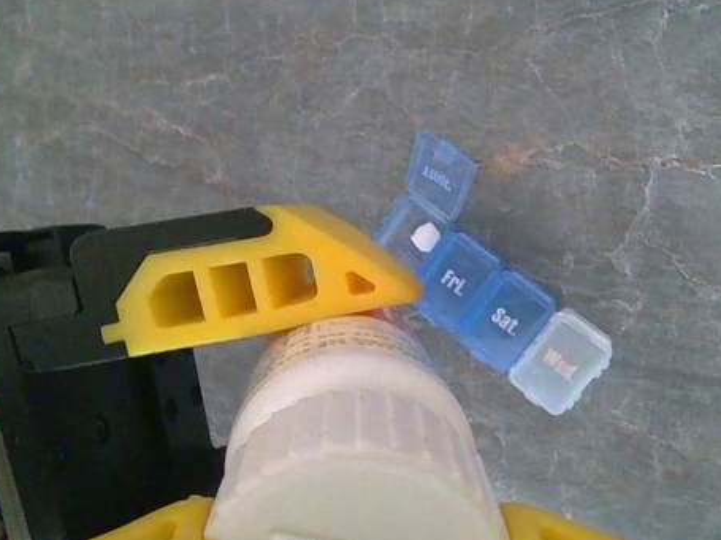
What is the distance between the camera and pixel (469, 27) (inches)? 11.1
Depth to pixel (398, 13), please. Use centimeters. 29.4
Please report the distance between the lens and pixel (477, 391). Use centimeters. 29.7
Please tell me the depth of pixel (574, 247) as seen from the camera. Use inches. 10.8
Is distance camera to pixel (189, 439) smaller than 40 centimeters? Yes.
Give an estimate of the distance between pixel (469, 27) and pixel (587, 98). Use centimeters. 6.1
